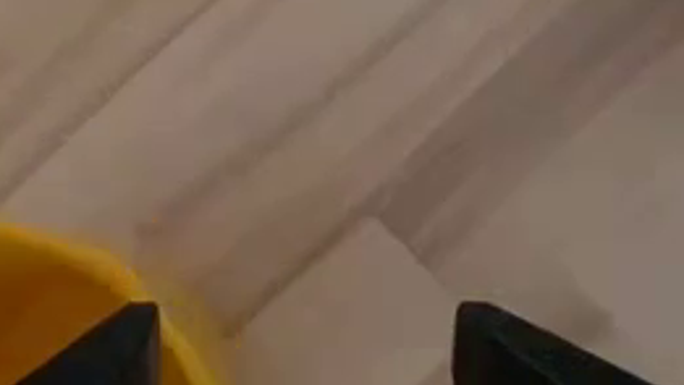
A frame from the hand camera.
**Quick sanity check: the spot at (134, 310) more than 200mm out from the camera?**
no

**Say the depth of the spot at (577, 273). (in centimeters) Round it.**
Looks like 23cm.

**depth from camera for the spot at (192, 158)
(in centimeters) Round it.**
Close to 23cm.

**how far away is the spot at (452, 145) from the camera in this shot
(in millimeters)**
Maybe 230mm.

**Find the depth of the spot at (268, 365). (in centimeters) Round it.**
It's roughly 23cm from the lens.

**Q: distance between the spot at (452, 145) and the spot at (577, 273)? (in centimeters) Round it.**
Close to 5cm.

